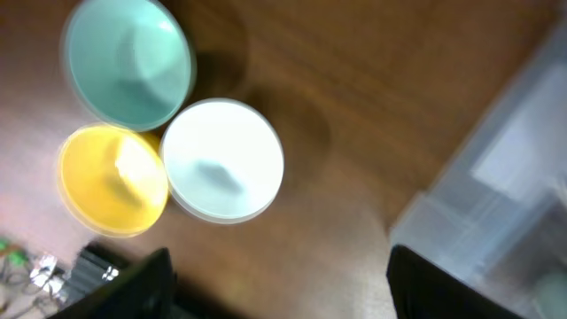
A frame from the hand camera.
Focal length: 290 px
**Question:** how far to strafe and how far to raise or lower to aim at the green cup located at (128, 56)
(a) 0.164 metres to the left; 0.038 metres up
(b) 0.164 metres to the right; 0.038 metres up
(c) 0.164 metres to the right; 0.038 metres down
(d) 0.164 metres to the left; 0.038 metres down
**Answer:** (a) 0.164 metres to the left; 0.038 metres up

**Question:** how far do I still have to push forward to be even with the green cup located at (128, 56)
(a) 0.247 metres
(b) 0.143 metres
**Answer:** (a) 0.247 metres

